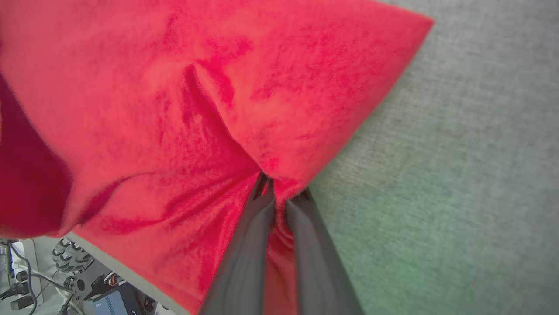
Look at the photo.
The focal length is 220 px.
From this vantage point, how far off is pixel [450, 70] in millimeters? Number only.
69
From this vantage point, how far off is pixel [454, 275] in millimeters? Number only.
76
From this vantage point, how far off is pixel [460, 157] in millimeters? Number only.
71
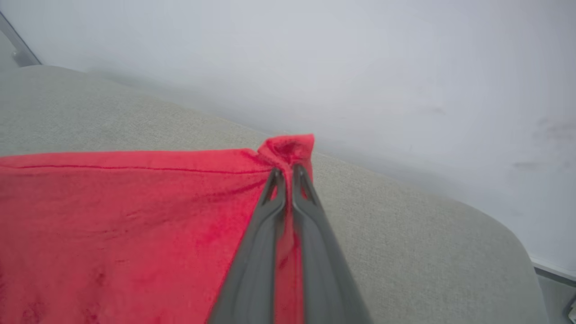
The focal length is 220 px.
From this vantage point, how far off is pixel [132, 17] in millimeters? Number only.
467
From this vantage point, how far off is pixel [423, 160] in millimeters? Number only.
479
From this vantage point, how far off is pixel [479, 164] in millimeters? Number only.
437
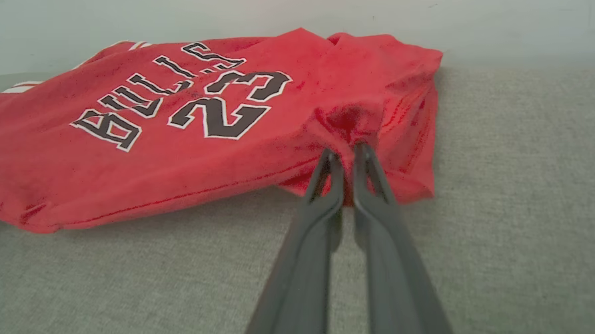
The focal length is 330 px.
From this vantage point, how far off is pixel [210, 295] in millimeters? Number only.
173
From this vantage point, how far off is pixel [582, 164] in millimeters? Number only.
163
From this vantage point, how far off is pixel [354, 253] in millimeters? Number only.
161
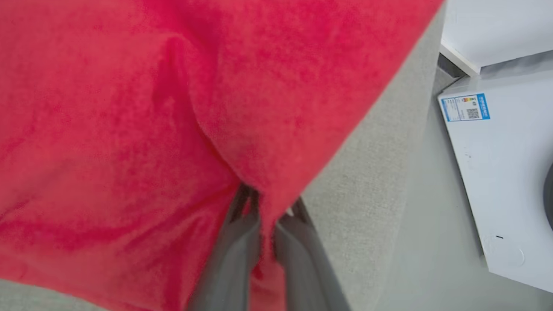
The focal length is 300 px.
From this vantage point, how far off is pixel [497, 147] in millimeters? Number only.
736
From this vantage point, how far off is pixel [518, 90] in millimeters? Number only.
665
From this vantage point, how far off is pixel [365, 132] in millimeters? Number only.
232
